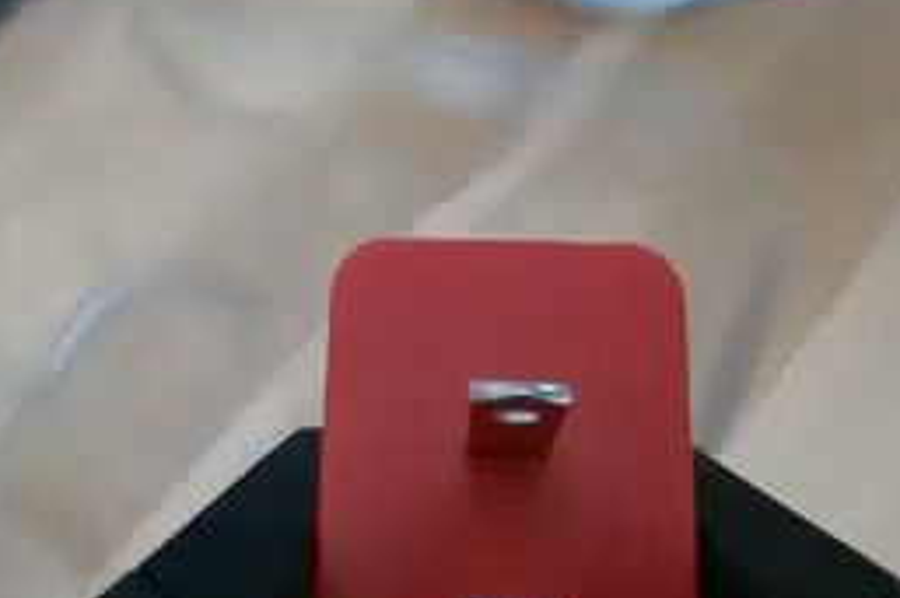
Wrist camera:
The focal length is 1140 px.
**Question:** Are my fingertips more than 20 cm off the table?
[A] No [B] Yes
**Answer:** [A]

